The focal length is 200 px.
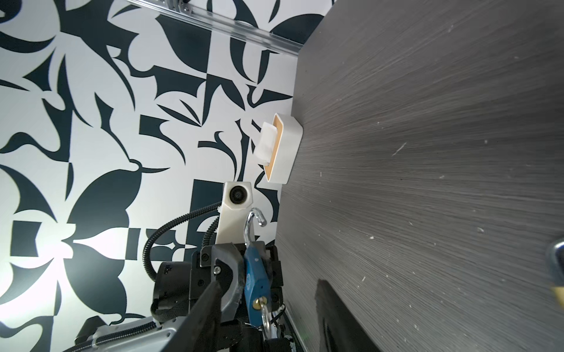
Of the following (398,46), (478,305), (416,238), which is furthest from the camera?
(398,46)

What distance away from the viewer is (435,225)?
0.199 metres

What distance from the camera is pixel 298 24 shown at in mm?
607

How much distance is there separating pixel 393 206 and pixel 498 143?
0.359 feet

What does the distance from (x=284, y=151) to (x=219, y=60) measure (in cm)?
37.6

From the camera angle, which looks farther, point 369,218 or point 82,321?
point 82,321

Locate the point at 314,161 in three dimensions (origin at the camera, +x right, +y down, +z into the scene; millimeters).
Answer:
(105, -37, 465)

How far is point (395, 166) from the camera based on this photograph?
0.826ft

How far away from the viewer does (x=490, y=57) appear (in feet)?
0.569

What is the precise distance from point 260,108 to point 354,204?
0.505m

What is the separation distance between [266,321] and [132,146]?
65.2cm

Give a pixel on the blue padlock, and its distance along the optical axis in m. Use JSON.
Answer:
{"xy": [256, 274], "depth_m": 0.135}

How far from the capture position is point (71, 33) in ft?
1.795

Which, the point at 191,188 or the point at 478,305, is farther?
the point at 191,188

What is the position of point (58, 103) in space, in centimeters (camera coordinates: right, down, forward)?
(-58.3, -19.7, 54.7)

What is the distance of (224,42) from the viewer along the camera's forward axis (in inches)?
25.90

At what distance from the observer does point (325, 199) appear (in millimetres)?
397

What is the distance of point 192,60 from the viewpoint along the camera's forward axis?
0.634 m
